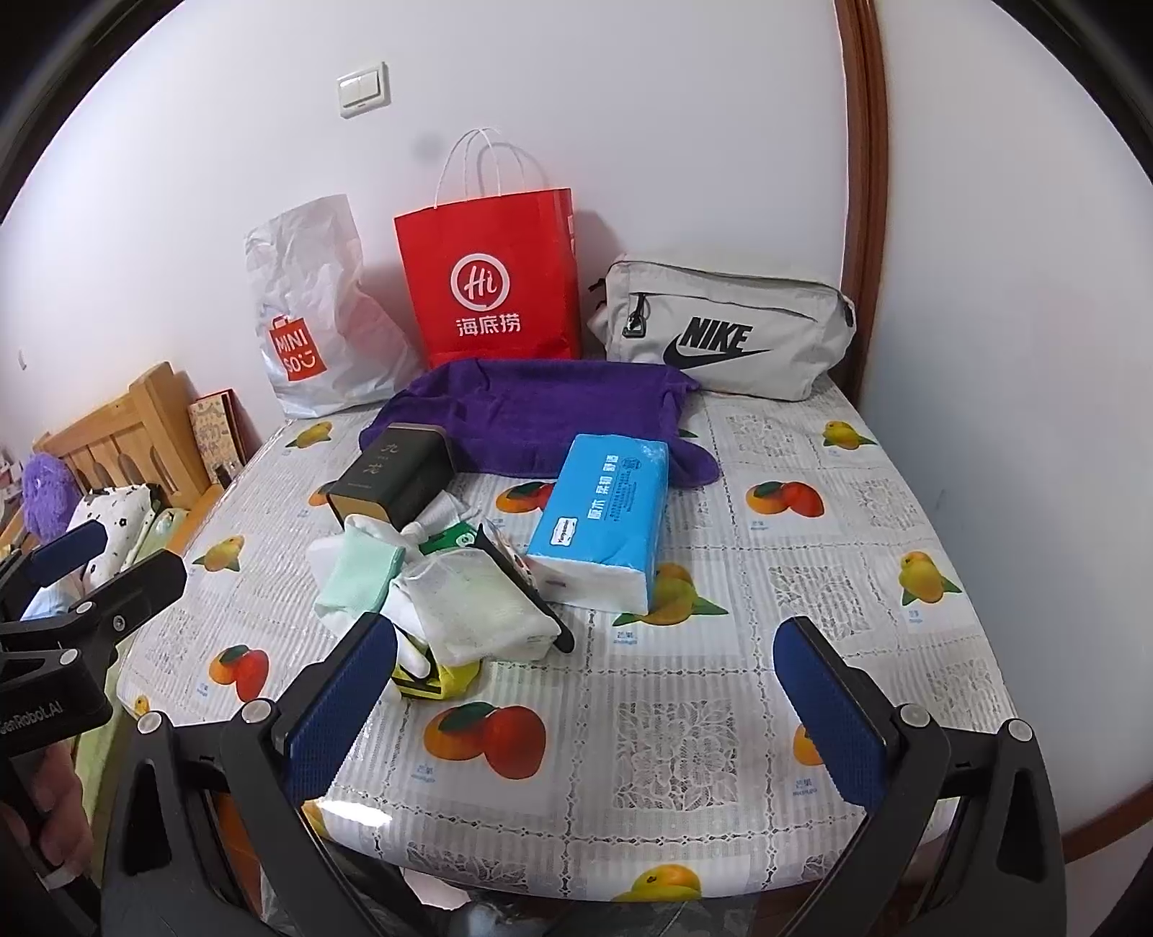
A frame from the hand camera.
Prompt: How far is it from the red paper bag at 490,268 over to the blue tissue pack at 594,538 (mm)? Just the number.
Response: 418

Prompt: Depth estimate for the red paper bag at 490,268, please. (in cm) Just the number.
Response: 53.1

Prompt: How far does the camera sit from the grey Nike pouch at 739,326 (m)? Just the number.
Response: 0.528

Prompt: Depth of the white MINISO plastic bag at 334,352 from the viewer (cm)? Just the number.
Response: 52.5

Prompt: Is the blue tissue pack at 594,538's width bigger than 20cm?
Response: No

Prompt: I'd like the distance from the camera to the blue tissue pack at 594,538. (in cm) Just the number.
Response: 31.4

